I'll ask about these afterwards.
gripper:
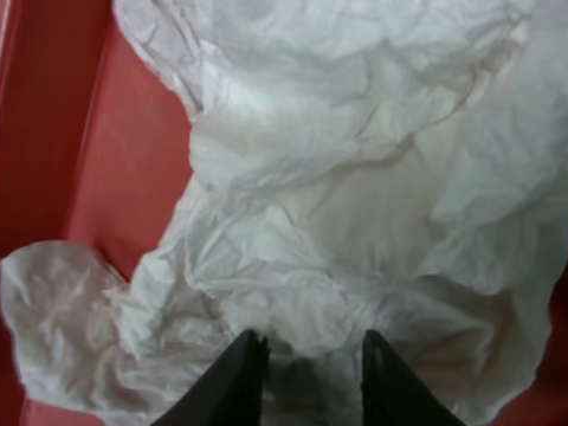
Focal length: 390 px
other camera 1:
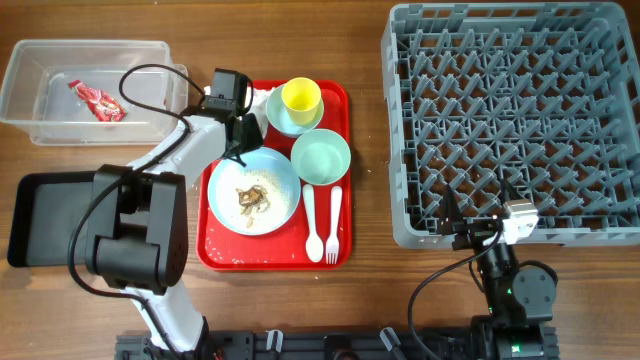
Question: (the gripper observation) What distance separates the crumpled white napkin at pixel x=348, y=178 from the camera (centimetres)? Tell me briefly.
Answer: About 9.6 cm.

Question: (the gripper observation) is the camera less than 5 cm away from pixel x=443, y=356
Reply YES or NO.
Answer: NO

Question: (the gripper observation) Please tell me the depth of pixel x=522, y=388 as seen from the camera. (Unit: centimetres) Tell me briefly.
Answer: Maybe 9.4 cm.

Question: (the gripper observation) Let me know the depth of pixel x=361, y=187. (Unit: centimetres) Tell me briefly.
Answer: Maybe 9.6 cm.

